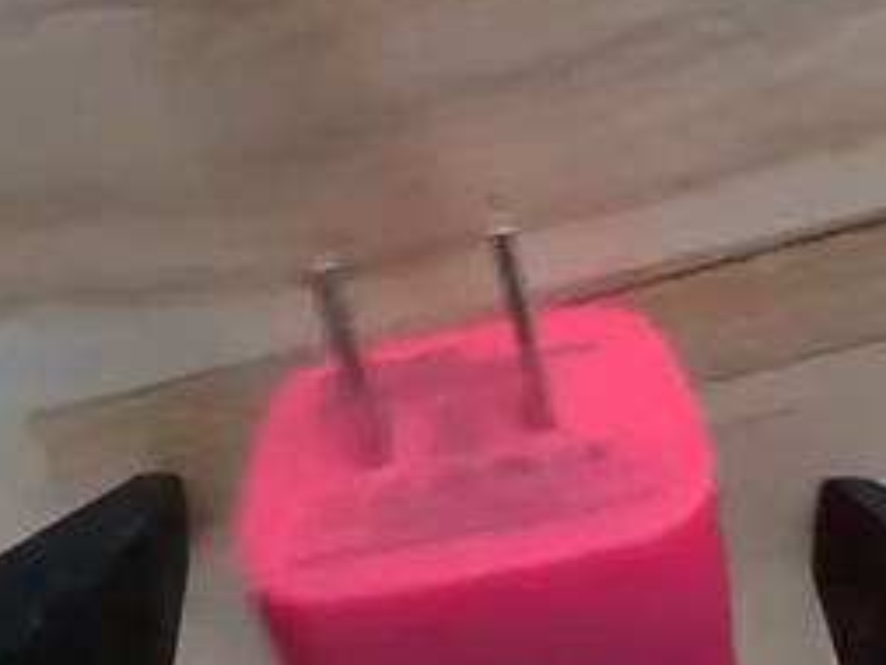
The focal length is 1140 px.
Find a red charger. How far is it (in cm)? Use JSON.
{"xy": [495, 614], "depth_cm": 7.4}
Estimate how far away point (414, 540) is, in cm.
7.6
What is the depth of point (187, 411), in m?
0.107
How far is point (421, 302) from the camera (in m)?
0.101
